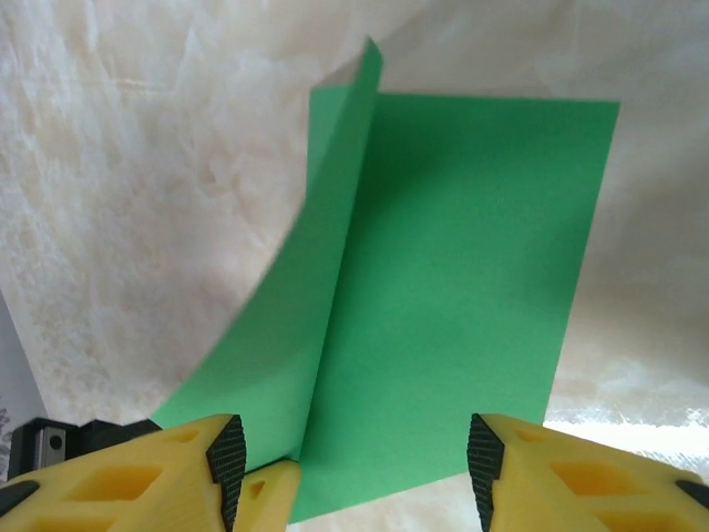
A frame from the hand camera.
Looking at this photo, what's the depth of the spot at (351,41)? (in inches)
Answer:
5.3 in.
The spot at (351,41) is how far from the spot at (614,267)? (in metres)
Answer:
0.099 m.
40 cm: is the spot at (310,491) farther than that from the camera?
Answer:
No.
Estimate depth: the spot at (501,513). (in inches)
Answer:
3.0 in.
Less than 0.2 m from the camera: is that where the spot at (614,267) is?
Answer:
Yes.
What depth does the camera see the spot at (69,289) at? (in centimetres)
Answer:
38.7 cm.
